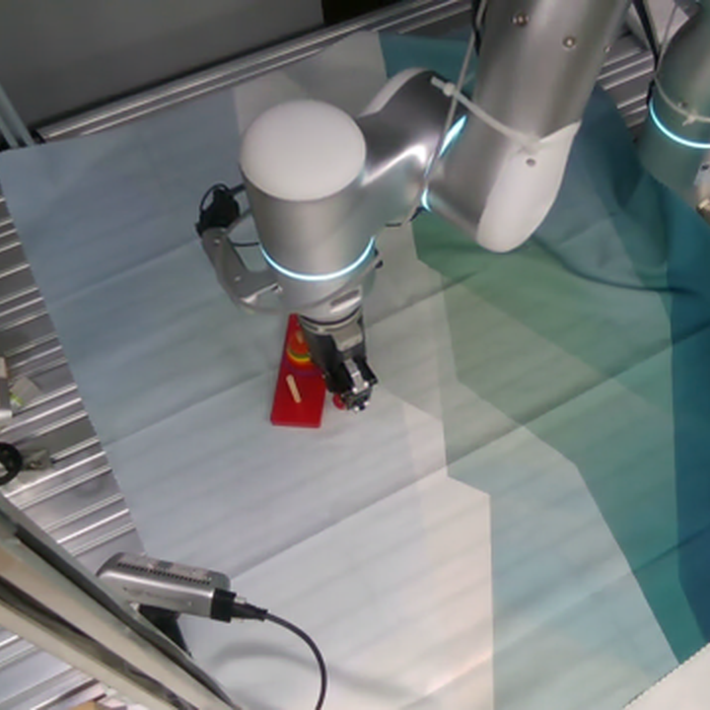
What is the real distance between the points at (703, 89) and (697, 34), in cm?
6.4
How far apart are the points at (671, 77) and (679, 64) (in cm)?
2.3
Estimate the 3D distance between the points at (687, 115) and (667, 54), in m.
0.072
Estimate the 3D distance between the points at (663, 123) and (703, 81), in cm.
9.1
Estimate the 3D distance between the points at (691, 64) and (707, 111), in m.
0.063
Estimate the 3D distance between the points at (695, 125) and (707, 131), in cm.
1.7
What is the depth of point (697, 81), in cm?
100.9
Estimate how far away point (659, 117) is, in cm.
109.0
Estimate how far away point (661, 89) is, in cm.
106.3
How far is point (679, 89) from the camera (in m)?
1.033
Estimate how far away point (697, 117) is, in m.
1.049
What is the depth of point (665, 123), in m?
1.086
